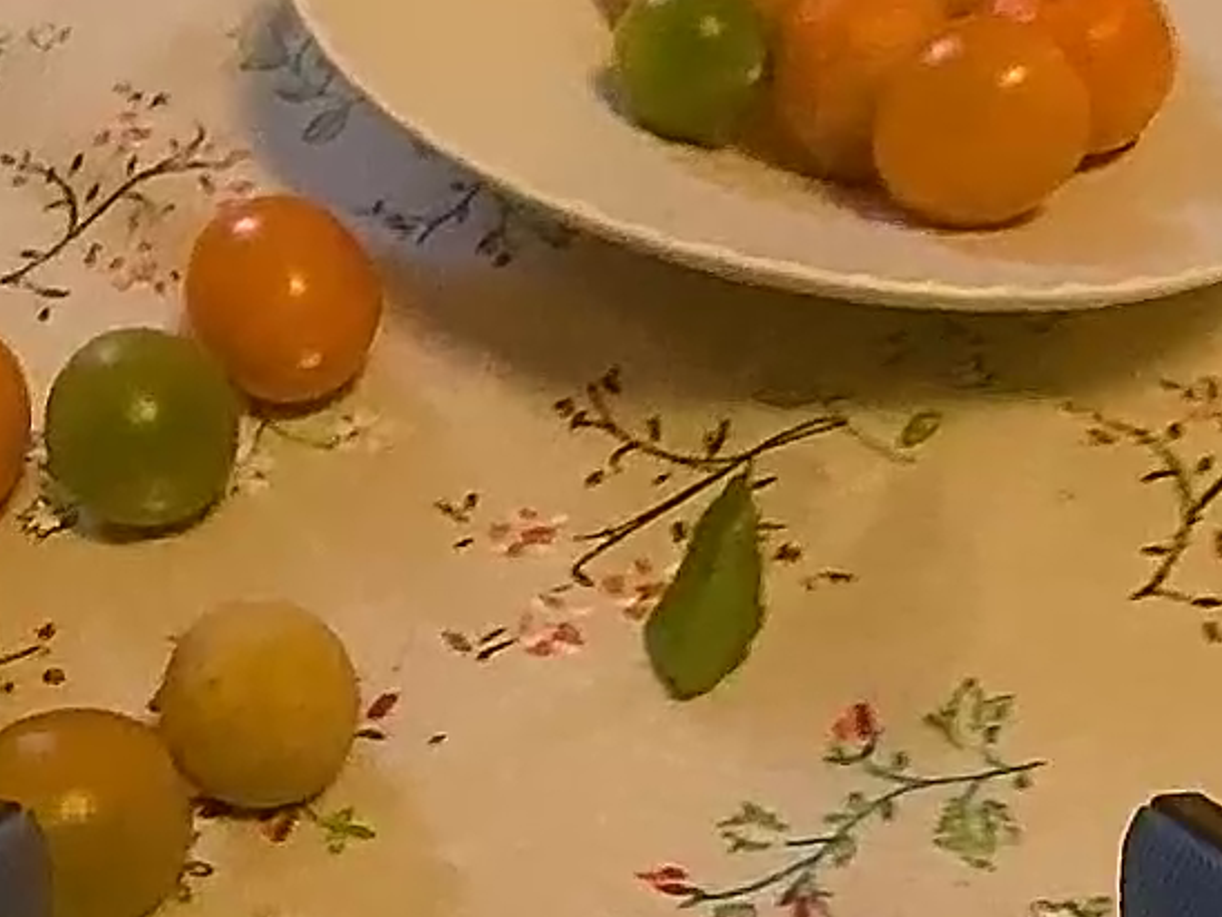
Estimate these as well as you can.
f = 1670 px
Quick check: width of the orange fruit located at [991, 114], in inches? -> Measured across, the orange fruit located at [991, 114] comes to 1.4 in.
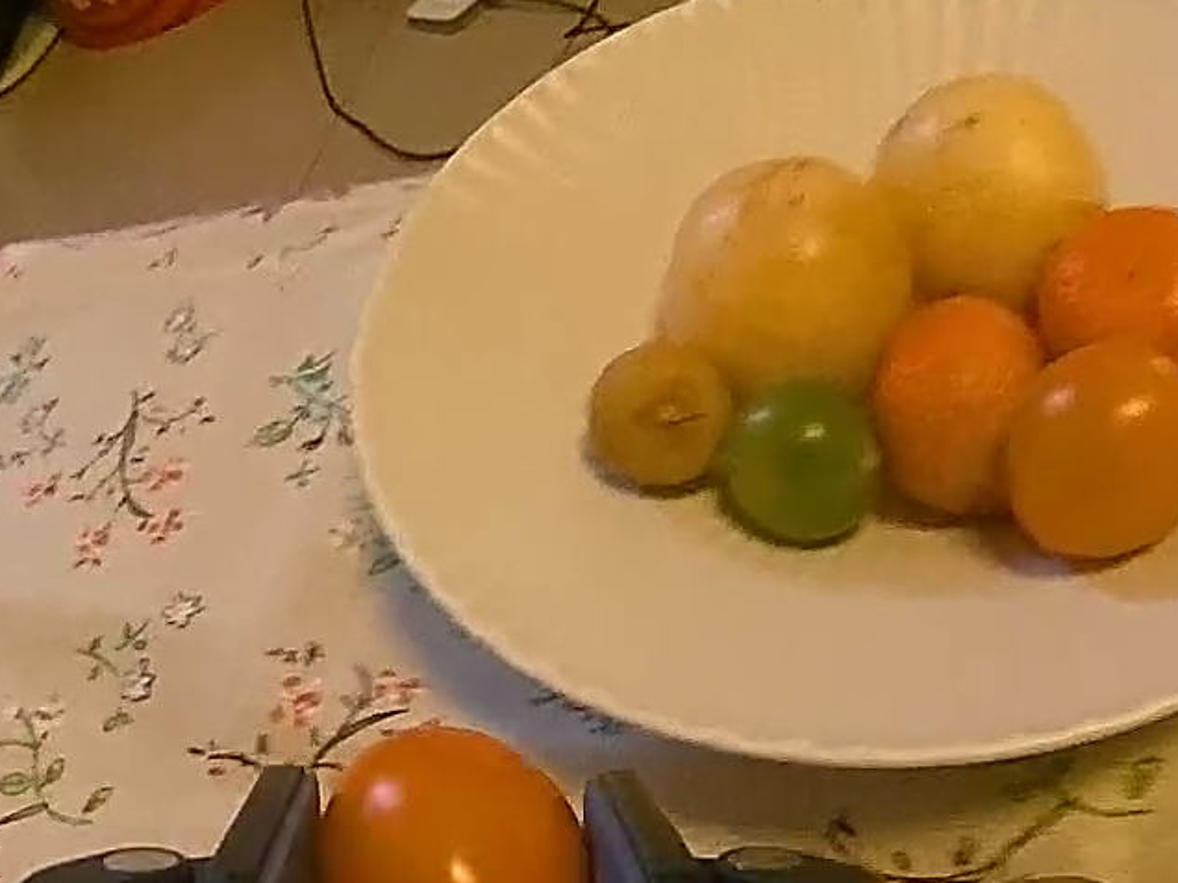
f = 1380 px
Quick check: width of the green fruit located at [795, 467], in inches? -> Measured across, the green fruit located at [795, 467] comes to 1.1 in.
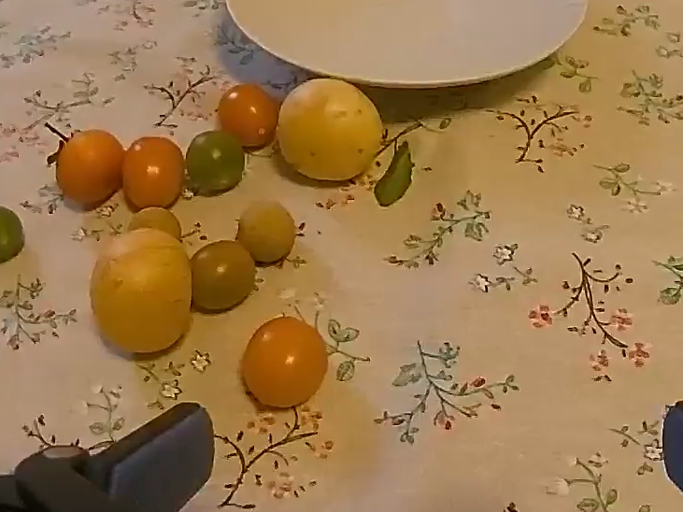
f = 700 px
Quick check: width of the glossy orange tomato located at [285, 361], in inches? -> Measured across, the glossy orange tomato located at [285, 361] comes to 1.3 in.
